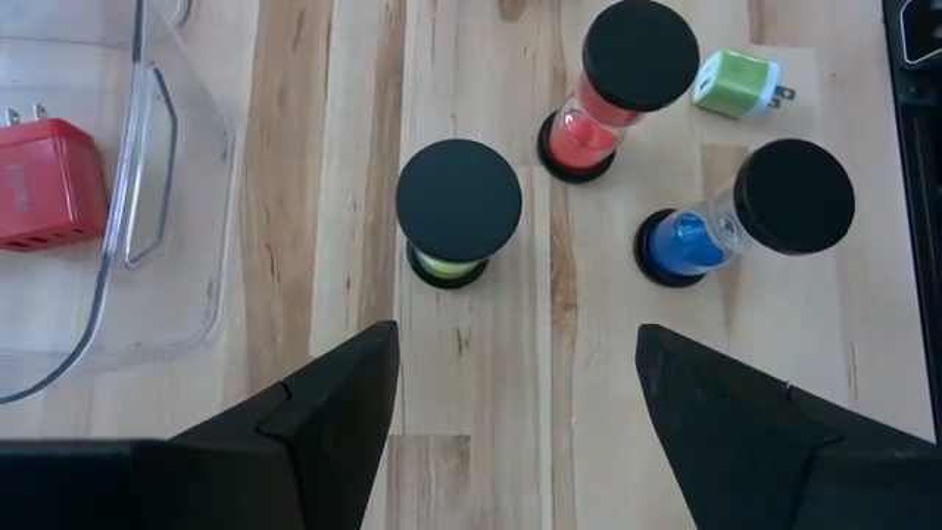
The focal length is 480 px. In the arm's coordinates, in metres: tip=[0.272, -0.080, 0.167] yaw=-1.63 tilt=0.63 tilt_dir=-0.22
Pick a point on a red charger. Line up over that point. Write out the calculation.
Red charger: at (47, 186)
Going straight down, the gripper lands at: (462, 381)
Offset right in the picture ≈ -0.206 m
Offset up in the picture ≈ 0.091 m
Picture right, in the arm's axes = (cos(yaw), sin(yaw)) = (cos(-1.63), sin(-1.63)) = (-0.059, -0.998)
Picture up, in the arm's axes = (-sin(yaw), cos(yaw)) = (0.998, -0.059)
Move = offset right × picture right + offset up × picture up = -0.206 × (-0.059, -0.998) + 0.091 × (0.998, -0.059) = (0.103, 0.200) m
Target = tip + move = (0.272, -0.080) + (0.103, 0.200) = (0.375, 0.120) m
Distance to move = √(0.103² + 0.200²) = 0.225 m
Lined up before the move (within 0.02 m)? 0.225 ≥ 0.02, so no
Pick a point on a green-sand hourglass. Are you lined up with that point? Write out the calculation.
Green-sand hourglass: at (458, 211)
Going straight down, the gripper lands at: (462, 381)
Offset right in the picture ≈ -0.010 m
Offset up in the picture ≈ 0.055 m
Picture right, in the arm's axes = (cos(yaw), sin(yaw)) = (cos(-1.63), sin(-1.63)) = (-0.059, -0.998)
Picture up, in the arm's axes = (-sin(yaw), cos(yaw)) = (0.998, -0.059)
Move = offset right × picture right + offset up × picture up = -0.010 × (-0.059, -0.998) + 0.055 × (0.998, -0.059) = (0.055, 0.007) m
Target = tip + move = (0.272, -0.080) + (0.055, 0.007) = (0.327, -0.073) m
Distance to move = √(0.055² + 0.007²) = 0.055 m
Lined up (within 0.02 m)? 0.055 ≥ 0.02, so no
